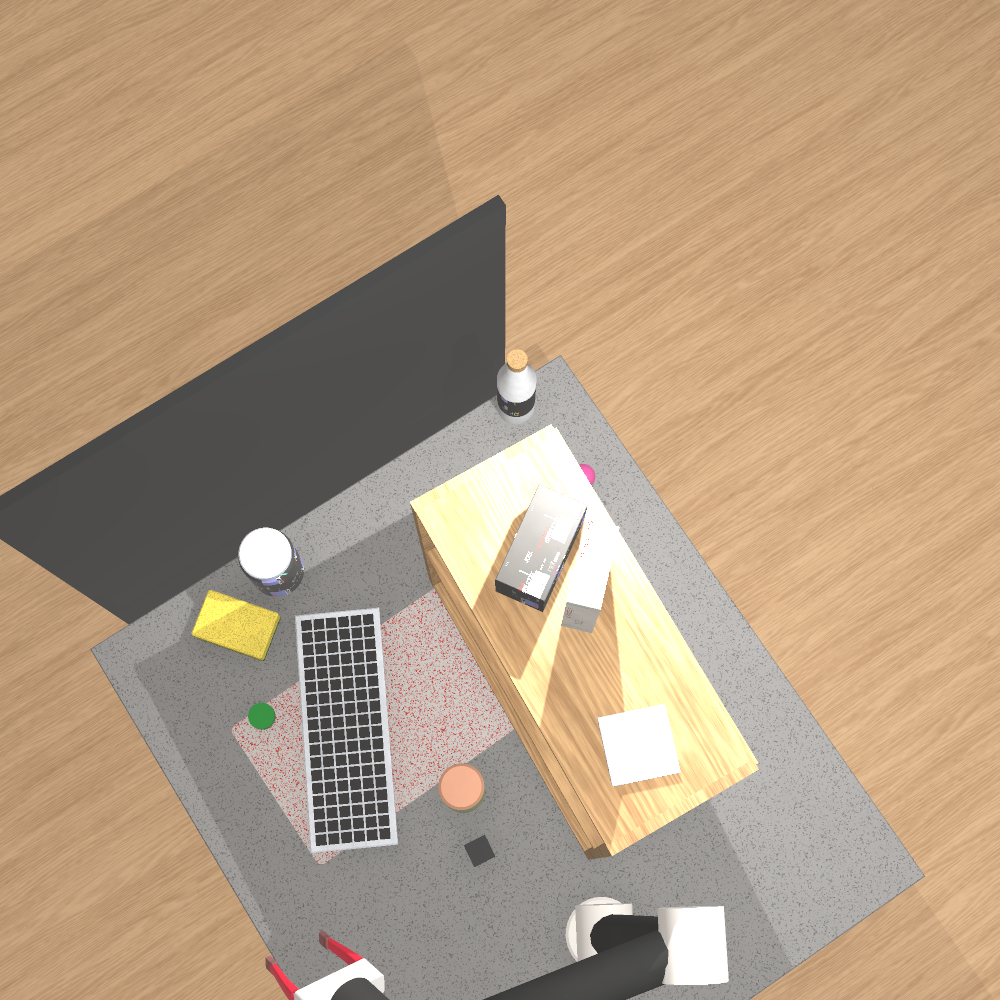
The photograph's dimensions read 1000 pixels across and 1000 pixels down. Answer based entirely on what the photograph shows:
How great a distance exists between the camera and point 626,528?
2.40m

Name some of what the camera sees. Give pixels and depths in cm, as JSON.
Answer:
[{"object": "box", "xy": [540, 548], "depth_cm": 178.3}, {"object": "sponge", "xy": [236, 625], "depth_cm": 232.8}]

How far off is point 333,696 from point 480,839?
1.013ft

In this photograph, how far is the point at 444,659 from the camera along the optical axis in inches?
92.39

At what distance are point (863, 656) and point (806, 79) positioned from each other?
127.7cm

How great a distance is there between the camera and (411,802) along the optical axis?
90.38 inches

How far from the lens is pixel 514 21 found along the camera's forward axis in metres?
3.40

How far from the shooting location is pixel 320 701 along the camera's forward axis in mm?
2315

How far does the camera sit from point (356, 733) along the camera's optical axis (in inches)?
90.68

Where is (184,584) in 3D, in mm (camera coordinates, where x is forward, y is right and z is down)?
(3014, -622, 167)

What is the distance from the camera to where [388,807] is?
228.0cm

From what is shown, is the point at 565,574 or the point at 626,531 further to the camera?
the point at 626,531

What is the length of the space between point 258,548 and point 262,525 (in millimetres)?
738

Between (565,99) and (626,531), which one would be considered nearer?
(626,531)

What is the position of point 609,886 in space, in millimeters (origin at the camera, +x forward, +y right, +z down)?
(2266, 162, 573)

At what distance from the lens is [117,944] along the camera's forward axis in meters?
2.93

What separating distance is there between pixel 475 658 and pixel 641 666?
549 mm

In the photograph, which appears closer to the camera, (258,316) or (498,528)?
(498,528)
